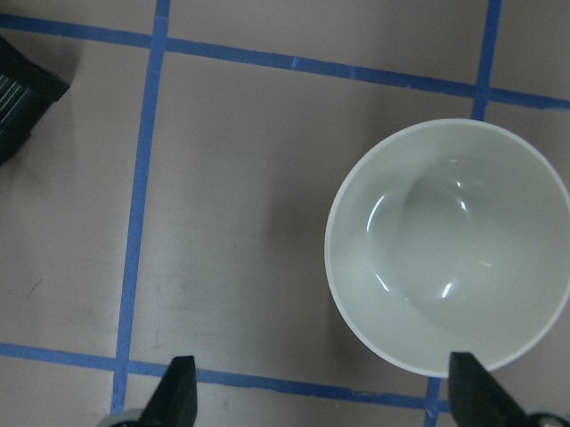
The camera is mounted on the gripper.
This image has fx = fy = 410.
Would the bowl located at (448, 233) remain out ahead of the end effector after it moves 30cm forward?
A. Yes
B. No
B
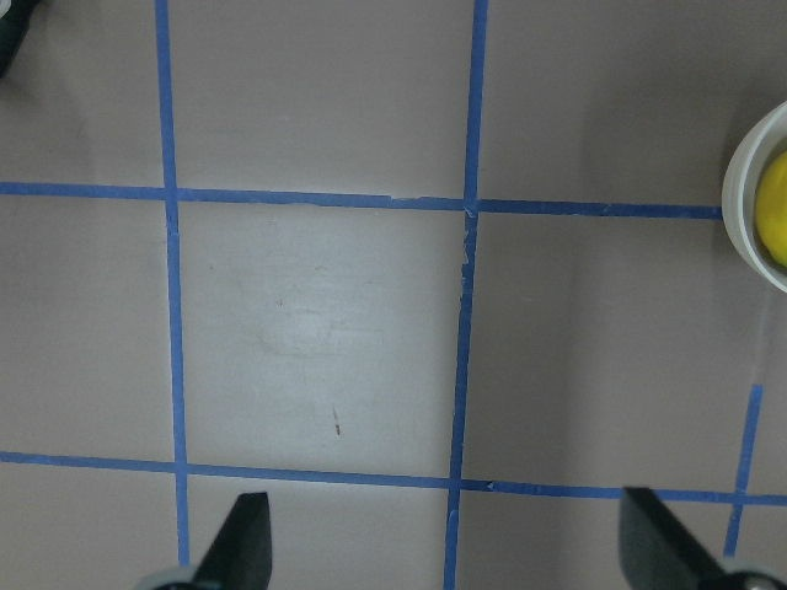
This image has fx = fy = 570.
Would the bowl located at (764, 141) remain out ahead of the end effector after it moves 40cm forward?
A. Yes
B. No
B
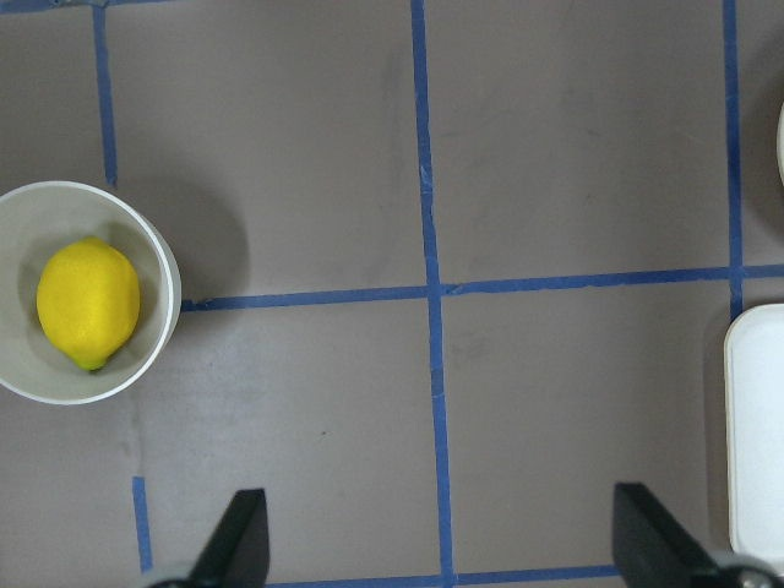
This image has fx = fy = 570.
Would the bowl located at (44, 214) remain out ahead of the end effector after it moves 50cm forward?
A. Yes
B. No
B
